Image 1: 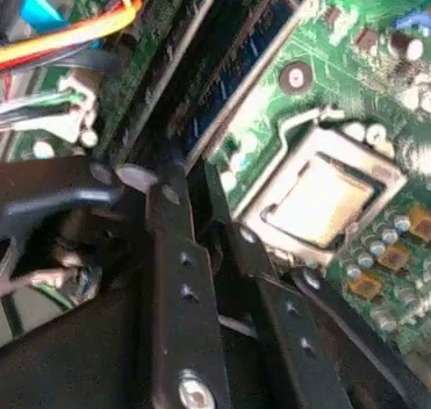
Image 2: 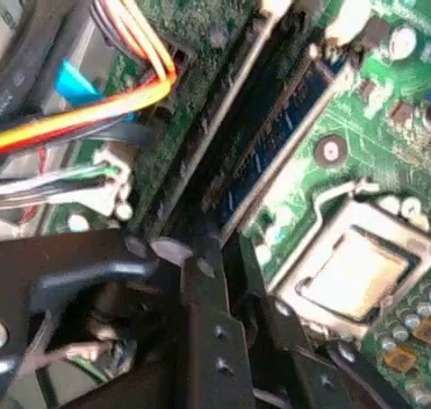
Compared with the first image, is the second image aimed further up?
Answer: Yes.
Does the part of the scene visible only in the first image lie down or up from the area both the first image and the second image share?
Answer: Down.
